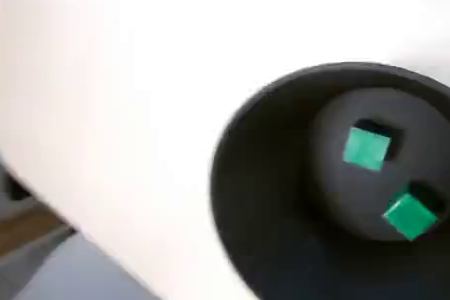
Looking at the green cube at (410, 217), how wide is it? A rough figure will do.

2 centimetres

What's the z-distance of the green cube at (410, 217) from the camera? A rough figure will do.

19 centimetres

